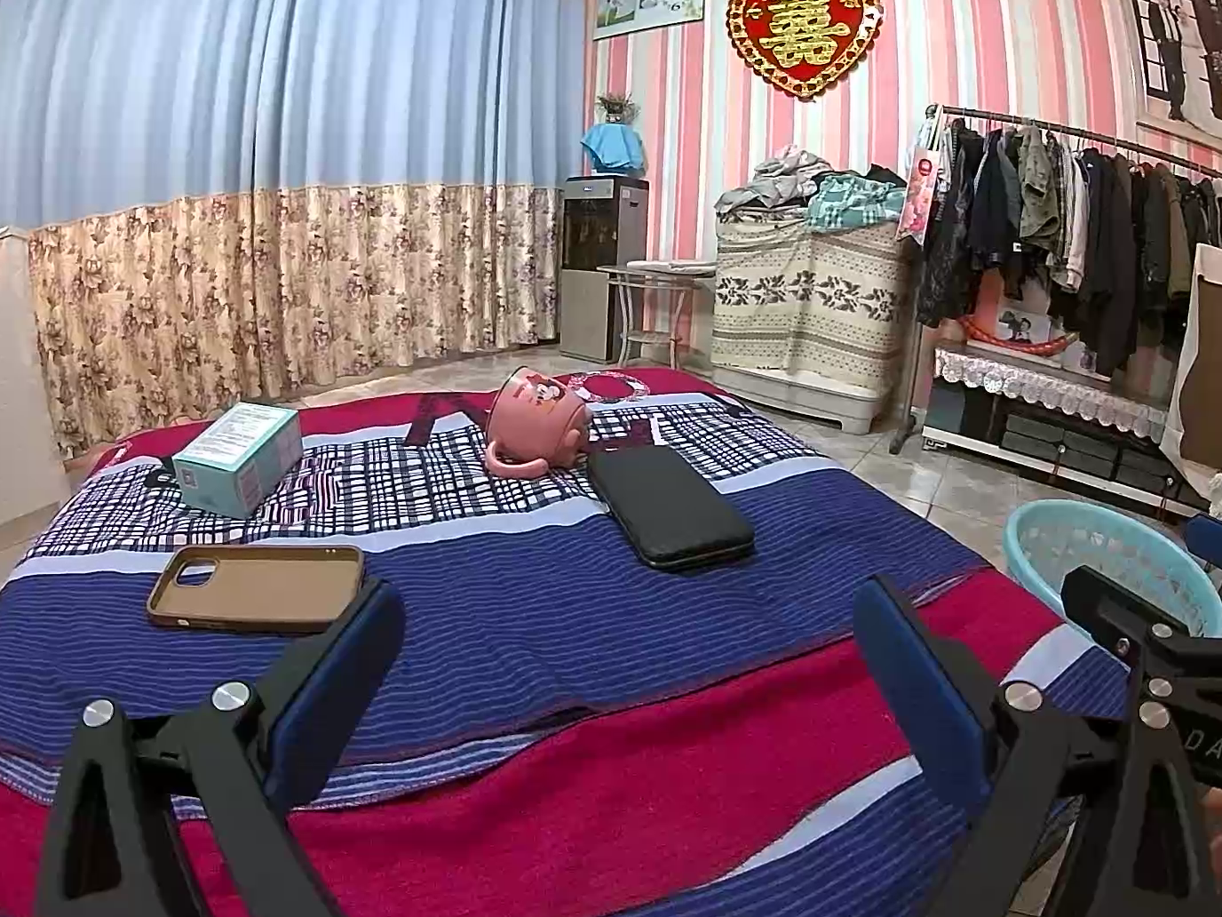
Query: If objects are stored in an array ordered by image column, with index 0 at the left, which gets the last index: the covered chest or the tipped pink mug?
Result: the covered chest
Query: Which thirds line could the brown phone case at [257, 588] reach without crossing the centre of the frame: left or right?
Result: left
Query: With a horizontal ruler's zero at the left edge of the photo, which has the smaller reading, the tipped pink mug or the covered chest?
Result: the tipped pink mug
